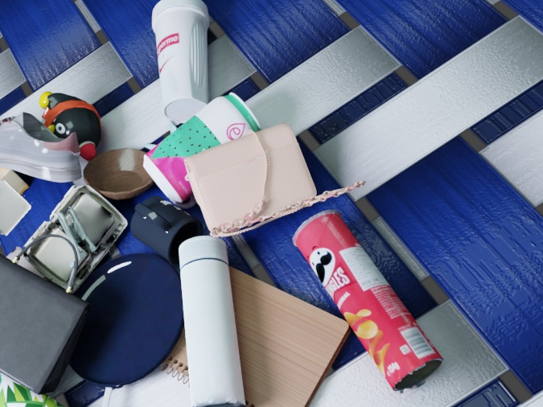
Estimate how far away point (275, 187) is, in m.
0.898
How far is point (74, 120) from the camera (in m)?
1.142
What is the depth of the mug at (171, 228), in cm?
104.3
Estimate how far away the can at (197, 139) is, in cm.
107.0
